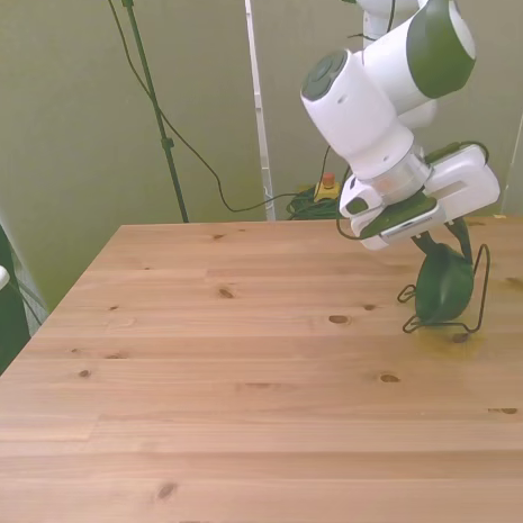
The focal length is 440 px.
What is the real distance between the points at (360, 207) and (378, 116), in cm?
12.8
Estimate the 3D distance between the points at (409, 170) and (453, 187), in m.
0.07
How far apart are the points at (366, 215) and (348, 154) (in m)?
0.10
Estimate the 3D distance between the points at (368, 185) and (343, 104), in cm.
10.9
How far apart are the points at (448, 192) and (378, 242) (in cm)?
12.4
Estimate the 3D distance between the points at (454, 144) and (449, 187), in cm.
5.4
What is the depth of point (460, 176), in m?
0.54
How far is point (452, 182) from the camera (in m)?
0.55
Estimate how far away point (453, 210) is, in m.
0.57
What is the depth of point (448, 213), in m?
0.58
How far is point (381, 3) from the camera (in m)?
0.66
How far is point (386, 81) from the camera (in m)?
0.53
